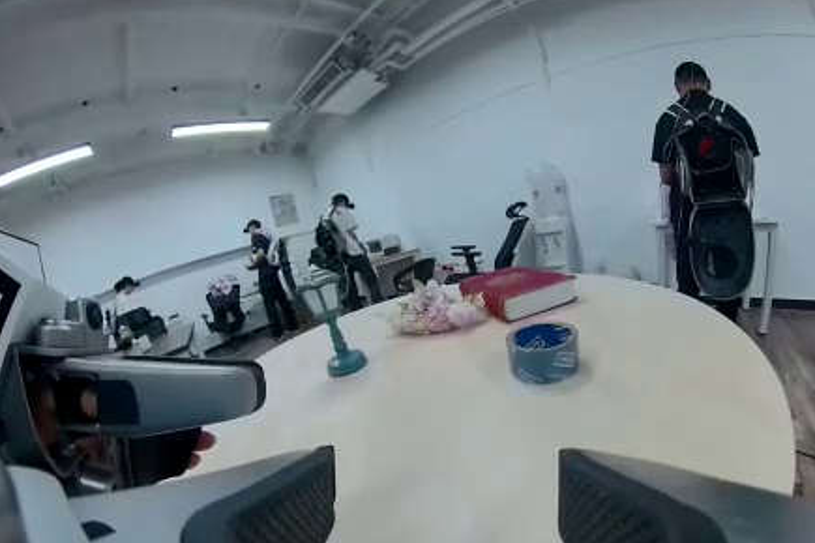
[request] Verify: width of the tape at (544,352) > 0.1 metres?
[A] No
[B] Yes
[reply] A
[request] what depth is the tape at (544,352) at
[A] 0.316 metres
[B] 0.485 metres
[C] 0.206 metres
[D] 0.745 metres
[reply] A
